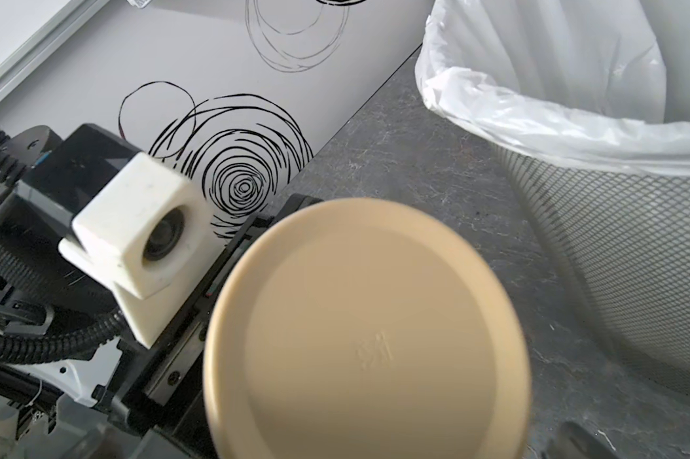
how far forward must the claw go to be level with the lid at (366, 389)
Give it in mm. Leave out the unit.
9

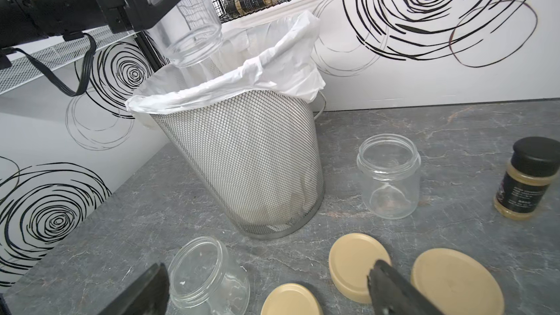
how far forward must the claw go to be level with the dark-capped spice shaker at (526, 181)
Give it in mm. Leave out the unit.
158

